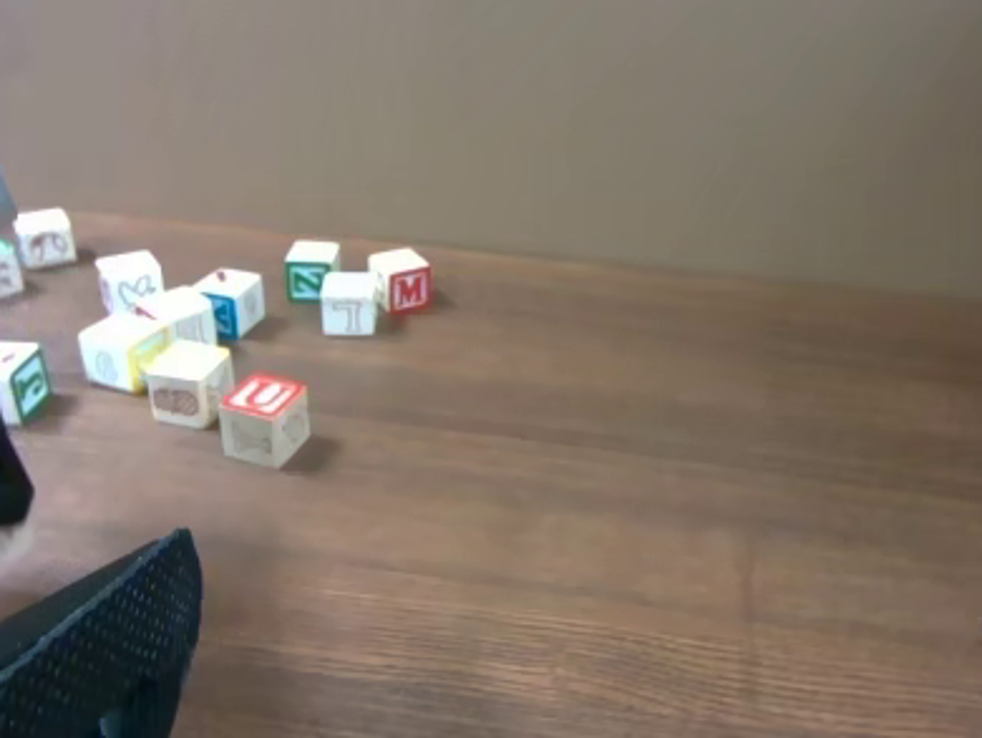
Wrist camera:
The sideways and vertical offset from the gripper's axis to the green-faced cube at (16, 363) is 28.2 cm left and 12.8 cm down.
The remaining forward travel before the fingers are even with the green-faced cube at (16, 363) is 26.7 cm.
